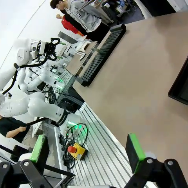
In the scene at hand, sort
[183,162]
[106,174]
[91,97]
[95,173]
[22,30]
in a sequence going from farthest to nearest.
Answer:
[22,30]
[91,97]
[95,173]
[106,174]
[183,162]

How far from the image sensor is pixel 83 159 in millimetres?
779

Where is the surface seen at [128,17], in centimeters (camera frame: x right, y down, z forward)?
(106.1, -226.2, 368.3)

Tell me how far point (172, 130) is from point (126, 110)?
0.676ft

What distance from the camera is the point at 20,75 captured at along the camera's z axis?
1.958m

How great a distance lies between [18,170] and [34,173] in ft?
0.056

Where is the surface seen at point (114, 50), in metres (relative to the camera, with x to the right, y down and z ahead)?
(0.128, -0.272, 0.848)

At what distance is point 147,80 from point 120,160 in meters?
0.363

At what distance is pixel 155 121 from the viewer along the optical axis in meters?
0.367

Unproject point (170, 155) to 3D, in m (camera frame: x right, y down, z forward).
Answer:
(0.181, 0.140, 0.272)

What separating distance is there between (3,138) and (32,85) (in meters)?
2.161

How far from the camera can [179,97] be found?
0.314 metres

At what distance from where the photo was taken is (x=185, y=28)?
41.3 centimetres

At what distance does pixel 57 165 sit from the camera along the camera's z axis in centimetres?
86.7

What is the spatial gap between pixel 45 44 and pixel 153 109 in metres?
0.698

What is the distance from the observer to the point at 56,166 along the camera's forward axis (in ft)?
2.840

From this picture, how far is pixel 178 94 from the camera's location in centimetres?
32.4

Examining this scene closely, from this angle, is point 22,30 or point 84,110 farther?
point 22,30

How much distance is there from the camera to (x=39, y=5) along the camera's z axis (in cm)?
423.7

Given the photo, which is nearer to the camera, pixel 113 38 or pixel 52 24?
pixel 113 38

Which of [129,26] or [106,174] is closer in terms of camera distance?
[106,174]

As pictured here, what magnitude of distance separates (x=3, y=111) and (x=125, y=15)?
444.7 cm

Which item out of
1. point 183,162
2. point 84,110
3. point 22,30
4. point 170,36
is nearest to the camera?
point 183,162
